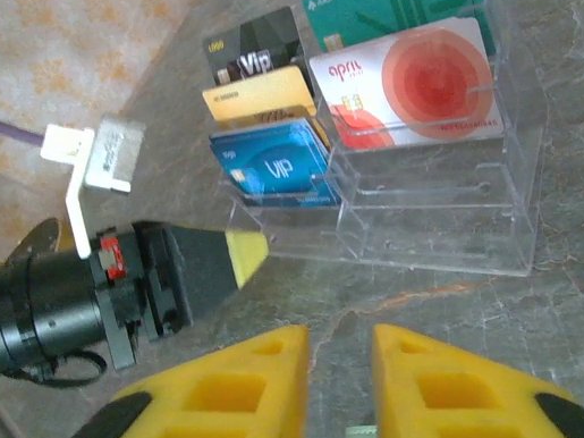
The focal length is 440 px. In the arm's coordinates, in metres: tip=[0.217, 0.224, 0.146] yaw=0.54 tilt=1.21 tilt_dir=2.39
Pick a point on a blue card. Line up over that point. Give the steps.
Blue card: at (271, 160)
Spot straight below the gripper: (529, 429)
Offset right in the image ≈ -0.103 m
Offset up in the image ≈ 0.151 m
Image right, in the arm's axes = (cos(yaw), sin(yaw)) = (cos(0.54), sin(0.54)) = (0.858, 0.514)
Image up, in the arm's axes = (-sin(yaw), cos(yaw)) = (-0.514, 0.858)
Move = offset right × image right + offset up × image up = -0.103 × (0.858, 0.514) + 0.151 × (-0.514, 0.858) = (-0.166, 0.077) m
Goal = tip + move = (0.217, 0.224) + (-0.166, 0.077) = (0.051, 0.301) m
Distance to move = √((-0.166)² + 0.077²) = 0.183 m
Lined up before the move (within 0.02 m)? 0.183 ≥ 0.02, so no
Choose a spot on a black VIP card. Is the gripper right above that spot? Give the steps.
Black VIP card: at (263, 45)
Spot straight below the gripper: (529, 429)
Offset right in the image ≈ -0.080 m
Offset up in the image ≈ 0.203 m
Image right, in the arm's axes = (cos(yaw), sin(yaw)) = (cos(0.54), sin(0.54)) = (0.858, 0.514)
Image up, in the arm's axes = (-sin(yaw), cos(yaw)) = (-0.514, 0.858)
Move = offset right × image right + offset up × image up = -0.080 × (0.858, 0.514) + 0.203 × (-0.514, 0.858) = (-0.173, 0.133) m
Goal = tip + move = (0.217, 0.224) + (-0.173, 0.133) = (0.044, 0.357) m
Distance to move = √((-0.173)² + 0.133²) = 0.218 m
Lined up (within 0.02 m)? 0.218 ≥ 0.02, so no
